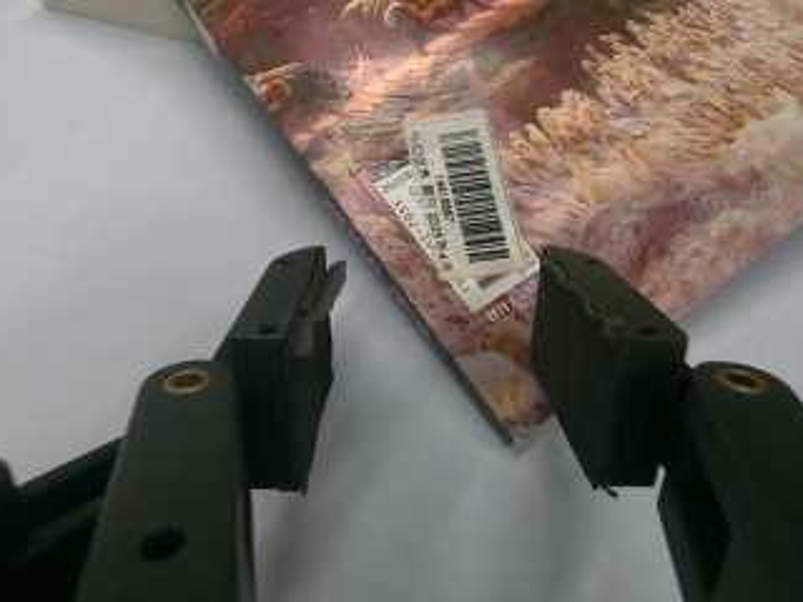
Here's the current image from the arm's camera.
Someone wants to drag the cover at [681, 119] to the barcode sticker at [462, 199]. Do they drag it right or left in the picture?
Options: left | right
left
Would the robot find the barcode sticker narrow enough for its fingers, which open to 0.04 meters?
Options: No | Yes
Yes
